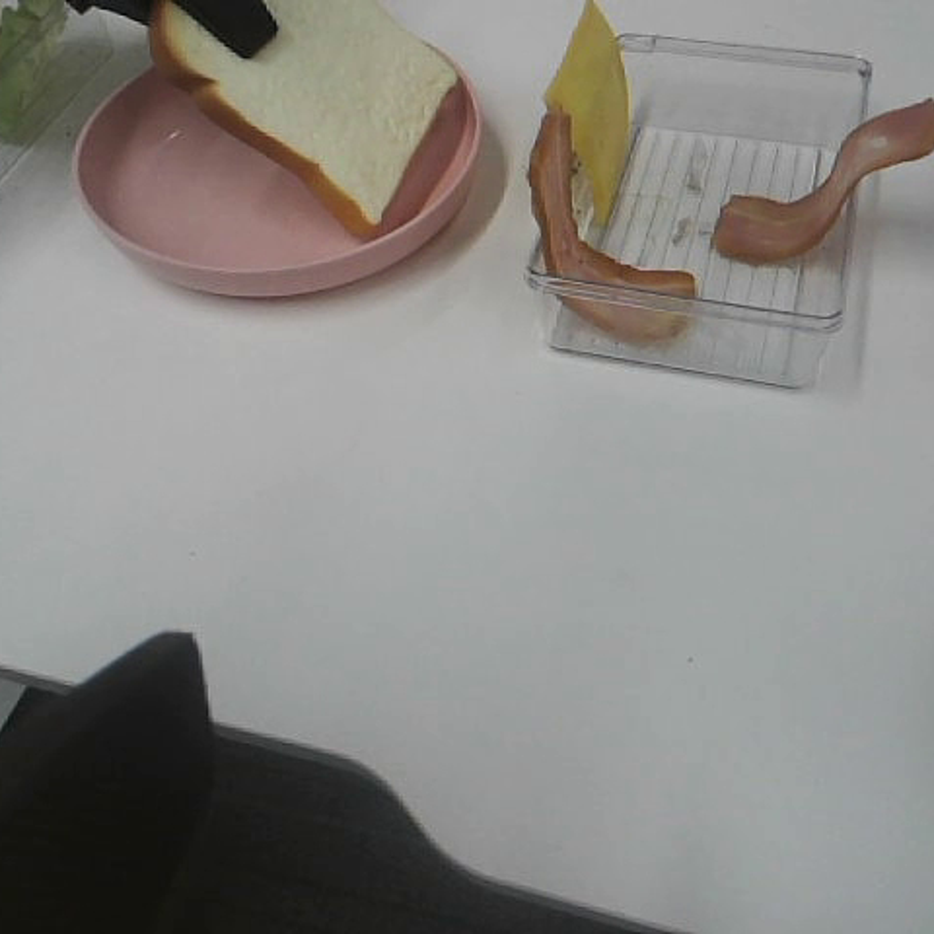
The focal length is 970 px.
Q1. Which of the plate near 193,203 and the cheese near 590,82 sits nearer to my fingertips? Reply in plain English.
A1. The cheese is nearest.

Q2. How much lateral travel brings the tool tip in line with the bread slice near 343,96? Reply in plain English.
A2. Roughly 0.096 m to the left.

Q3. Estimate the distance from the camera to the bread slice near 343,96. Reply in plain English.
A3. Roughly 0.466 m.

